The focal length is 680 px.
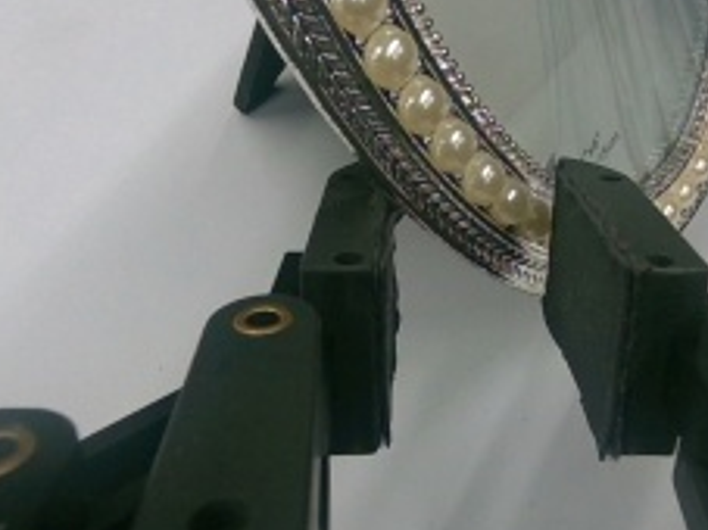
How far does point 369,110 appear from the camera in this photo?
84 mm

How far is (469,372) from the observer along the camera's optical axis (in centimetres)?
14.7

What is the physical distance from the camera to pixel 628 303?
0.075 meters

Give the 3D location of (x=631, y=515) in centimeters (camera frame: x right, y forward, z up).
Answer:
(5.3, 12.6, -4.8)

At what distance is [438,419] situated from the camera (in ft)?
0.469

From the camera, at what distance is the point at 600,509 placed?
0.417 ft

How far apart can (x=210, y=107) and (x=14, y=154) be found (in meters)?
0.059

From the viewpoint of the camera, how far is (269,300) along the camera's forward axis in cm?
7.9

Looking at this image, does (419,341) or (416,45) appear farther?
(419,341)

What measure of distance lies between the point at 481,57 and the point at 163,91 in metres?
0.139

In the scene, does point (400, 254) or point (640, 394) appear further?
point (400, 254)

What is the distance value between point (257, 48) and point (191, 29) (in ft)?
0.147

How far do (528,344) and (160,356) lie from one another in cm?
8.5

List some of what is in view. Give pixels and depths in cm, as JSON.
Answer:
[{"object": "dark easel leg", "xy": [257, 76], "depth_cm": 19.3}]

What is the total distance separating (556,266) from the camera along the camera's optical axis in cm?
9.7

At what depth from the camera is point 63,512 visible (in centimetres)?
6.0

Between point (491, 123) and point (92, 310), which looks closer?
point (491, 123)

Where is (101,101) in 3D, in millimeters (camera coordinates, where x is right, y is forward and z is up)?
(-76, 213, 50)
